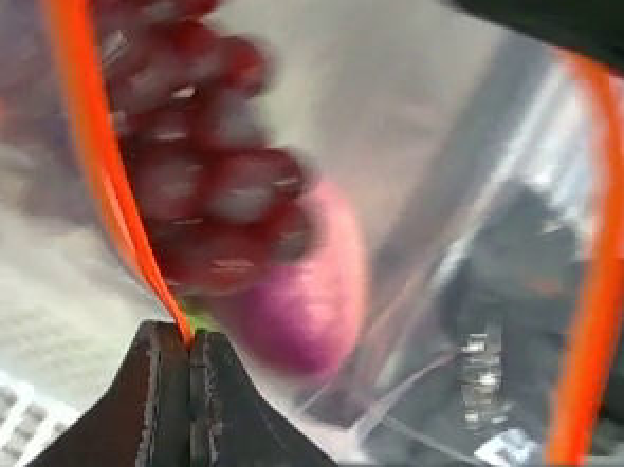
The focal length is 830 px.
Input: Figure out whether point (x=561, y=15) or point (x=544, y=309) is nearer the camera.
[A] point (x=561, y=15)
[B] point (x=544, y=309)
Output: A
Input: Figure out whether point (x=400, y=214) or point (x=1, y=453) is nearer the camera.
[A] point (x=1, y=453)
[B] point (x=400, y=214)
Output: A
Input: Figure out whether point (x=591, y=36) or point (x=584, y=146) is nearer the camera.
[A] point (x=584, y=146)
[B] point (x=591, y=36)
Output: B
